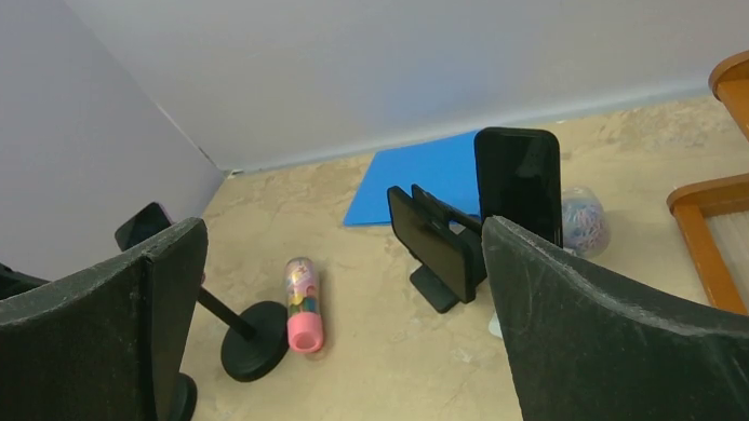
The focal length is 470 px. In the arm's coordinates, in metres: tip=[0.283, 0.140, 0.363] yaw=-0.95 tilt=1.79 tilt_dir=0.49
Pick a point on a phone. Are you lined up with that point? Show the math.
Phone: pixel (517, 153)
Going straight down, the gripper lands: below the picture
Error right in the picture ≈ 0.066 m
Error up in the picture ≈ 0.223 m
Picture right, in the arm's axes = (cos(yaw), sin(yaw)) = (cos(-0.95), sin(-0.95)) = (0.582, -0.813)
Picture up, in the arm's axes = (-sin(yaw), cos(yaw)) = (0.813, 0.582)
Move = error right · picture right + error up · picture up = 0.066 · (0.582, -0.813) + 0.223 · (0.813, 0.582) = (0.220, 0.076) m
Goal = tip + move = (0.283, 0.140) + (0.220, 0.076) = (0.503, 0.216) m
Distance to move = √(0.220² + 0.076²) = 0.233 m
Lined up (within 0.02 m)? 0.233 ≥ 0.02, so no
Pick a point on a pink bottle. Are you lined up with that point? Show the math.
Pink bottle: pixel (304, 326)
Going straight down, the gripper lands: below the picture
Error right in the picture ≈ -0.231 m
Error up in the picture ≈ 0.231 m
Picture right, in the arm's axes = (cos(yaw), sin(yaw)) = (cos(-0.95), sin(-0.95)) = (0.582, -0.813)
Picture up, in the arm's axes = (-sin(yaw), cos(yaw)) = (0.813, 0.582)
Move = error right · picture right + error up · picture up = -0.231 · (0.582, -0.813) + 0.231 · (0.813, 0.582) = (0.053, 0.322) m
Goal = tip + move = (0.283, 0.140) + (0.053, 0.322) = (0.336, 0.462) m
Distance to move = √(0.053² + 0.322²) = 0.326 m
Lined up (within 0.02 m)? 0.326 ≥ 0.02, so no
